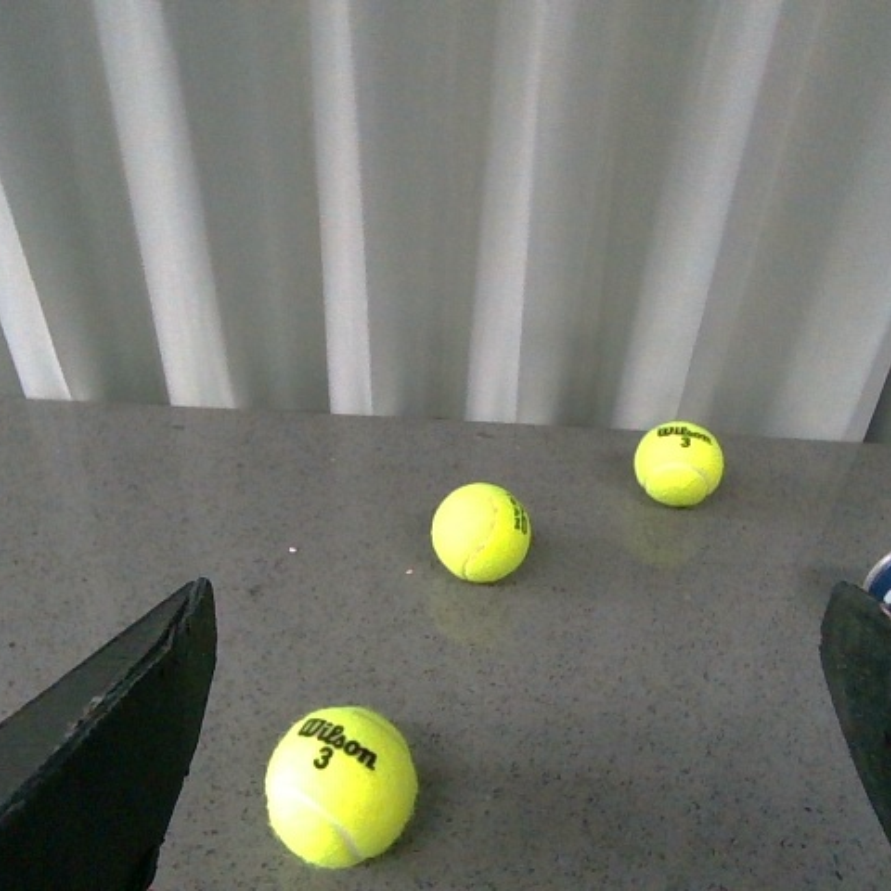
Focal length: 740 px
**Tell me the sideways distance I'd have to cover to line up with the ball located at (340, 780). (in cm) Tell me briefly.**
Estimate: 5.2 cm to the left.

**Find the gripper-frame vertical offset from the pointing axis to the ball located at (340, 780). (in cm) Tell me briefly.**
Shift 20.2 cm down to line up.

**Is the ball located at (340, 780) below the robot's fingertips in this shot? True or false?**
True.

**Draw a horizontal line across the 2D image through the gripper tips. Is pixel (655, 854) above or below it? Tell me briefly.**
Pixel (655, 854) appears below the gripper tips in the 2D image.

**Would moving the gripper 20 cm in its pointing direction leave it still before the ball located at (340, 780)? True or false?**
false

